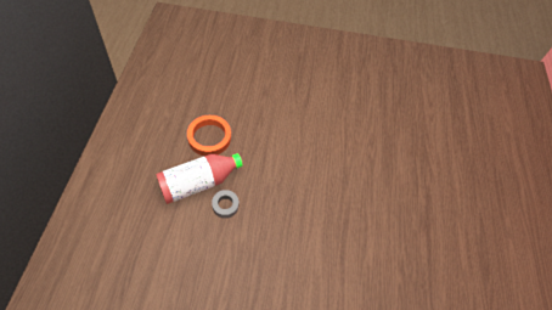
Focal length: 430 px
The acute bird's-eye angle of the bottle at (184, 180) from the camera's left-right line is 26 deg.
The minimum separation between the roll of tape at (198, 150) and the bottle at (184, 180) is 0.020 meters.
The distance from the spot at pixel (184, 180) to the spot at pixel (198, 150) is 0.109 meters.
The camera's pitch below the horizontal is 59 deg.
